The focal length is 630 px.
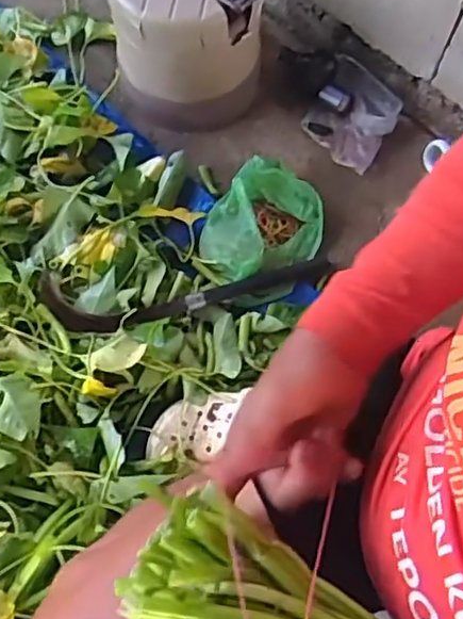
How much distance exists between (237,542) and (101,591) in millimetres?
159

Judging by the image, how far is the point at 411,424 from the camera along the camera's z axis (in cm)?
45.6

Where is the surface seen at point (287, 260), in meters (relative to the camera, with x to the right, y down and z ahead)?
(0.088, -0.077, 0.983)

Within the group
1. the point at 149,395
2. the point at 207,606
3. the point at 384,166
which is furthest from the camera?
the point at 384,166

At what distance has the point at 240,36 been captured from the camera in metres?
0.936

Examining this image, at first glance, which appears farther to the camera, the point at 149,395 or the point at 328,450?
the point at 149,395

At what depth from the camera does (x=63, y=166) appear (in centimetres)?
101.0

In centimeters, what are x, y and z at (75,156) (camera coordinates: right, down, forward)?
(-25.3, -24.9, 100.5)

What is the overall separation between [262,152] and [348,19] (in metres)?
0.282

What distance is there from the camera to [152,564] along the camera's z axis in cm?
44.2

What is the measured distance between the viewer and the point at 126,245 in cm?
96.2

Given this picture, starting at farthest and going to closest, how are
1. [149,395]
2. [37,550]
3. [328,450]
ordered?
[149,395]
[37,550]
[328,450]

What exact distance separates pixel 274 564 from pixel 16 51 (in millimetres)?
925

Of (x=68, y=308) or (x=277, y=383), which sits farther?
(x=68, y=308)

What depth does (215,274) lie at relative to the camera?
0.976 meters

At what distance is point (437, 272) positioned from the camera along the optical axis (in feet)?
1.511

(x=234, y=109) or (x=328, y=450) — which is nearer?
(x=328, y=450)

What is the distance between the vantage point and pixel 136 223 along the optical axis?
964 millimetres

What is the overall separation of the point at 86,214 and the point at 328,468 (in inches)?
24.57

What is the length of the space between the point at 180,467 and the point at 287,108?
24.84 inches

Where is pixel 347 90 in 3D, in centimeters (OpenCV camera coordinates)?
(20.4, -38.5, 107.7)

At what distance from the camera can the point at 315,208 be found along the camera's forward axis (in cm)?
100.5

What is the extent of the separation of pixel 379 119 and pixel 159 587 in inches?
34.89
